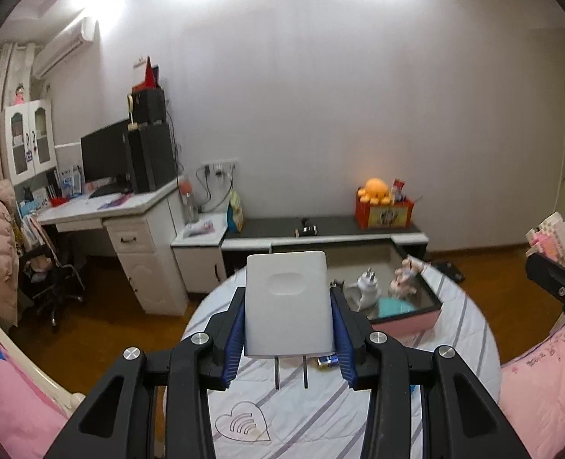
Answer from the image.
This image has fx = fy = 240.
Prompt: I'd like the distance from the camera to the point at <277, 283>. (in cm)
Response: 11.0 centimetres

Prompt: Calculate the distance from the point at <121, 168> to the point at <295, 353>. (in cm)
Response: 161.2 centimetres

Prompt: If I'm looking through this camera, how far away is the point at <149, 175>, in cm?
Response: 110.5 centimetres

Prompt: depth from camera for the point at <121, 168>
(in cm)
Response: 123.3 centimetres

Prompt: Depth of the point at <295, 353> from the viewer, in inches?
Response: 3.7 inches

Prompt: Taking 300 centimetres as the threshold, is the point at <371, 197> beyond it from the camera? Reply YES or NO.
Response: NO

